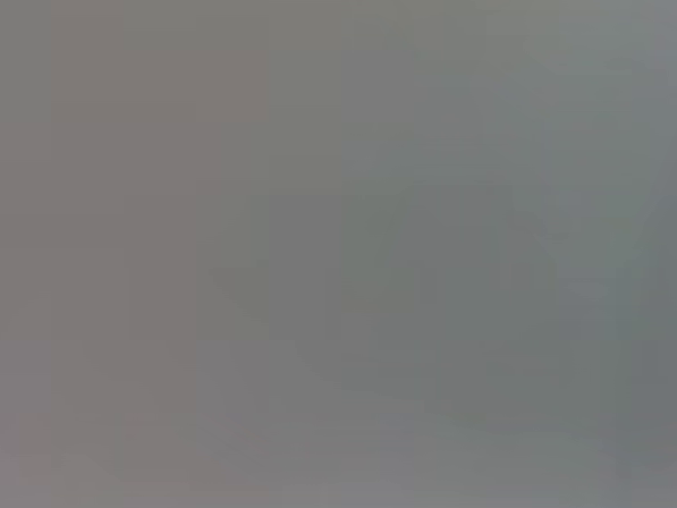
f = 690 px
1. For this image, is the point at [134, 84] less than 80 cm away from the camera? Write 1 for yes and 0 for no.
1
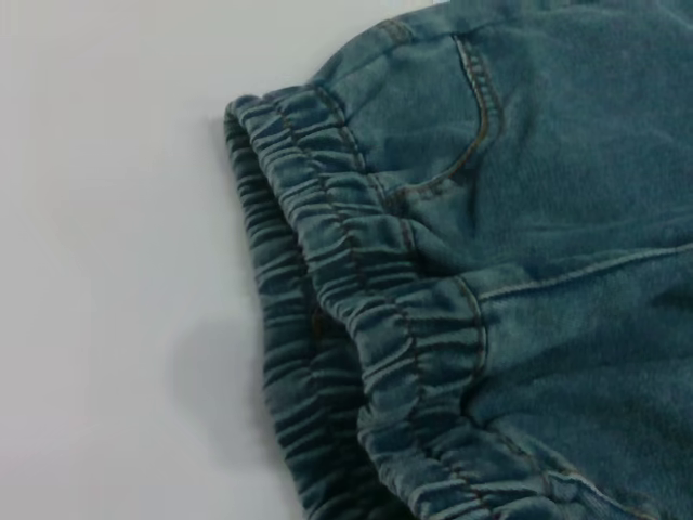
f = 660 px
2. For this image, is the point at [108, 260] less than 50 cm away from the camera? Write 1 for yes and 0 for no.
1
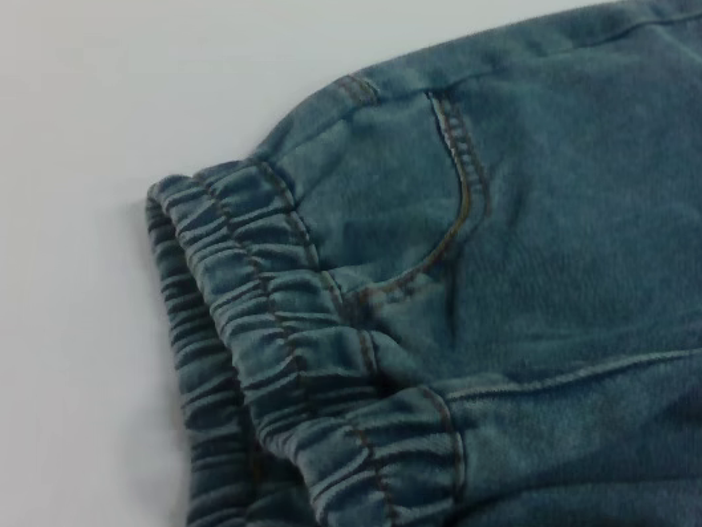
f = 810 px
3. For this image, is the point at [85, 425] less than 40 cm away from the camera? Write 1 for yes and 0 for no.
1
